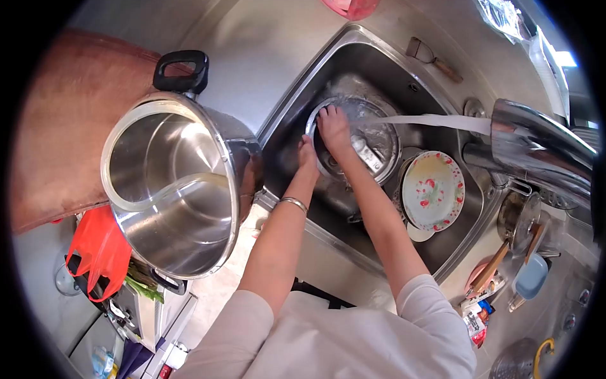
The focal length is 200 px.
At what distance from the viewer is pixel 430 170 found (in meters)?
0.407

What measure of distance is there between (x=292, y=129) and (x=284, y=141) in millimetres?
37

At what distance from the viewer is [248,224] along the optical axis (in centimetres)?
37.0

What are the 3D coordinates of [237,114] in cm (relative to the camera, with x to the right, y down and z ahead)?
(-11.6, -13.3, 31.7)

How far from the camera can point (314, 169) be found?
0.409m

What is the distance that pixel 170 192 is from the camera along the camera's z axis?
1.052 feet

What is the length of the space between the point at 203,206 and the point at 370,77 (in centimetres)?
48.4

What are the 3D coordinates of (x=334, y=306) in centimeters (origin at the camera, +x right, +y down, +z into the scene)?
(7.7, 29.1, 42.3)

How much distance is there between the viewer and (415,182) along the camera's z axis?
414 millimetres

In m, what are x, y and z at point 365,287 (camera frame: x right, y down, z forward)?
(0.150, 0.236, 0.410)

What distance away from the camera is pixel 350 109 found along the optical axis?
48.8 cm

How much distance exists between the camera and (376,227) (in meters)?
0.329

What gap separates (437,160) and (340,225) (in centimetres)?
30.2

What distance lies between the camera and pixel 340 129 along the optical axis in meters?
0.422

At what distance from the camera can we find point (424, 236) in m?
0.513
